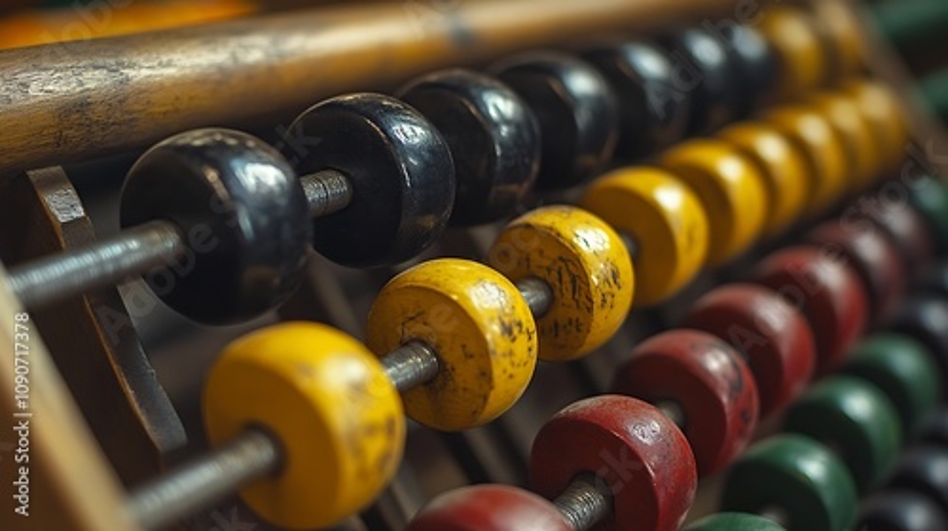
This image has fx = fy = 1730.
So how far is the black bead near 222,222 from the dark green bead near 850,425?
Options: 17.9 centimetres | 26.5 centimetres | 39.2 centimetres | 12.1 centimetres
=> 12.1 centimetres
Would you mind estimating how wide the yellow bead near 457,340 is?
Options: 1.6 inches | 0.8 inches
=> 0.8 inches
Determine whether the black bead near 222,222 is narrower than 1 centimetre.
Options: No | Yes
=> No
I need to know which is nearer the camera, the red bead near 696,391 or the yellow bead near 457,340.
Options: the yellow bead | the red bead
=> the yellow bead
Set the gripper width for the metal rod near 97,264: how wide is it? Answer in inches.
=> 0.2 inches
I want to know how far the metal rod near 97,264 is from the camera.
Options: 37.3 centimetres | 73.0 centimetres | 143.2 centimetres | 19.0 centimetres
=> 19.0 centimetres
